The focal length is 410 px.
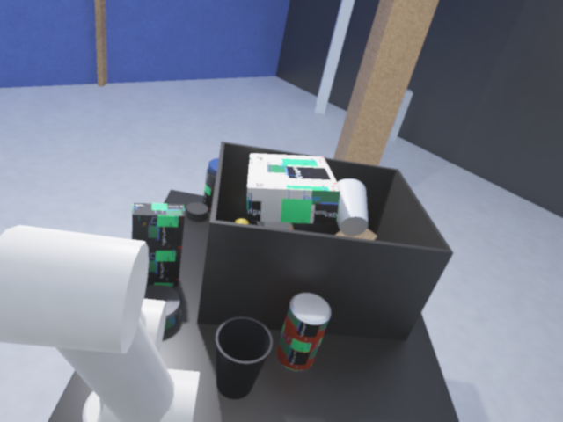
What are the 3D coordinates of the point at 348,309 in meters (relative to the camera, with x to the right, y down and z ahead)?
(0.120, 0.175, 0.736)

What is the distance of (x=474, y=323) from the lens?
1.862 metres

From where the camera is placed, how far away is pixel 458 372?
63.08 inches

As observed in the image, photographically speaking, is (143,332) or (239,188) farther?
(239,188)

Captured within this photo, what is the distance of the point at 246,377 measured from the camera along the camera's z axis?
586mm

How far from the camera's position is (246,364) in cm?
56.1

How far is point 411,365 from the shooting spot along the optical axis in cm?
74.7

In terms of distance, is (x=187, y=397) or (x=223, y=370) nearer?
(x=187, y=397)

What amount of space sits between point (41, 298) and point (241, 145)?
0.657 meters

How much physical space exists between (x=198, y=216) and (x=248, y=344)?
0.412 meters

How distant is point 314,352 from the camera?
67.2 cm

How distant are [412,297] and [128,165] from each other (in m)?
2.067

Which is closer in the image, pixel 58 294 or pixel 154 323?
pixel 58 294

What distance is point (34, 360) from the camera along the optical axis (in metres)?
1.296

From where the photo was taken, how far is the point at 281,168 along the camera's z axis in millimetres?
781

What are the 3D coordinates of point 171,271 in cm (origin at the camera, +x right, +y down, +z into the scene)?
(-20.6, 11.2, 76.8)

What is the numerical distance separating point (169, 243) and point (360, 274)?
338 millimetres
